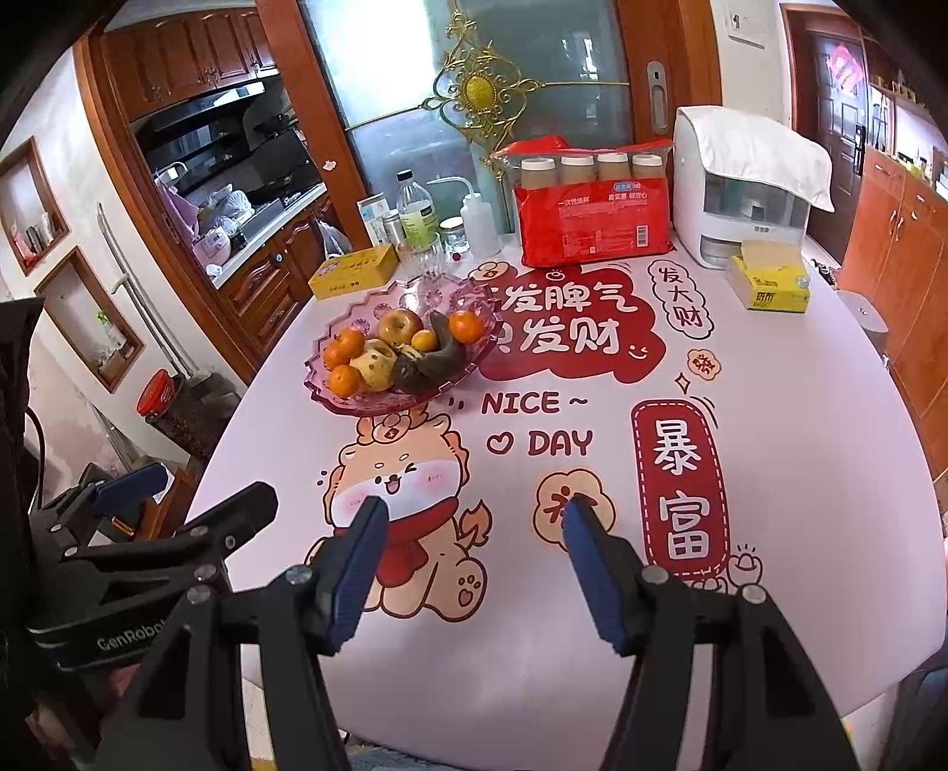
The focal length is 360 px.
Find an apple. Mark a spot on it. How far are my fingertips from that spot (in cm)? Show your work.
Where the fingertips would meet: at (478, 508), depth ≈ 12.9 cm
Apple: at (396, 327), depth ≈ 48.5 cm
Forward = object depth - fingertip depth = 48.5 - 12.9 = 35.6 cm
Right of the fingertips ≈ -11.0 cm
Down from the fingertips ≈ -14.8 cm
Distance = √(forward² + right² + down²) = √(35.6² + (-11.0)² + (-14.8)²) = 40.1 cm
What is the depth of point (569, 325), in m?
0.50
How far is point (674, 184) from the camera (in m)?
0.50
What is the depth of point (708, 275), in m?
0.51
